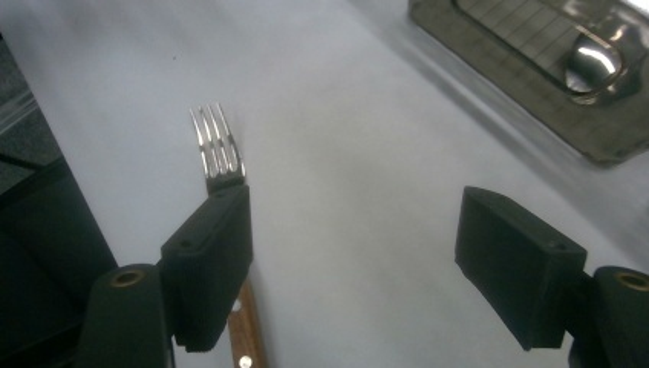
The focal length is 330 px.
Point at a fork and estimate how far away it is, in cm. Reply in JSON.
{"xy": [224, 169], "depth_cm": 20.2}
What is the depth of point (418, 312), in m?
0.165
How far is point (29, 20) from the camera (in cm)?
26.4
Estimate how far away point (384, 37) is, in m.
0.214
